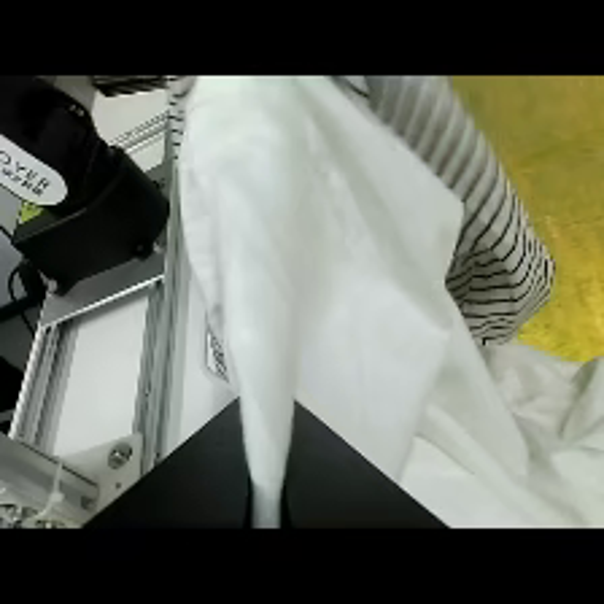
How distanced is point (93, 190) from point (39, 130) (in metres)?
0.07

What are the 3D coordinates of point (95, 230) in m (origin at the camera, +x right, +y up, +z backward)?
(-0.151, 0.093, -0.566)

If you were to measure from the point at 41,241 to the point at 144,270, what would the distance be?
0.10 metres

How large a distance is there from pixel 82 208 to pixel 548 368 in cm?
40.3

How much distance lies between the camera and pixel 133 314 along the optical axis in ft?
1.87

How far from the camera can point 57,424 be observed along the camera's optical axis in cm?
53.2

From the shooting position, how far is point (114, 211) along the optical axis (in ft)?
1.86

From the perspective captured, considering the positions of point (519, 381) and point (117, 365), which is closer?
point (519, 381)

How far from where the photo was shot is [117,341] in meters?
0.56

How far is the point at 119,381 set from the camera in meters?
0.53

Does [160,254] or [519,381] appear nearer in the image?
[519,381]

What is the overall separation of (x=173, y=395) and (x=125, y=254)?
17.2 cm

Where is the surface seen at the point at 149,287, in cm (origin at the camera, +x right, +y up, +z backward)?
(-10.4, 4.2, -57.8)

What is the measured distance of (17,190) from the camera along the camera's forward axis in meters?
0.52

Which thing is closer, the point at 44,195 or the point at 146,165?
the point at 44,195

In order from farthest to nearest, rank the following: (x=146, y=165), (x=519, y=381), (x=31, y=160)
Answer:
(x=146, y=165) > (x=31, y=160) > (x=519, y=381)

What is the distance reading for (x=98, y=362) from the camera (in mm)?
555

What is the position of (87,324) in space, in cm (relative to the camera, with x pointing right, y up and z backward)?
(-16.8, 0.7, -59.8)

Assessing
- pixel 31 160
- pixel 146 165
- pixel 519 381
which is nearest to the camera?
pixel 519 381

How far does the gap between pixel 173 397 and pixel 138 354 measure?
2.71 inches

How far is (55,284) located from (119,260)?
0.236 ft

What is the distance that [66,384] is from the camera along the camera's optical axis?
1.842 feet

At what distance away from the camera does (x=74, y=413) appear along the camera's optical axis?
1.741ft
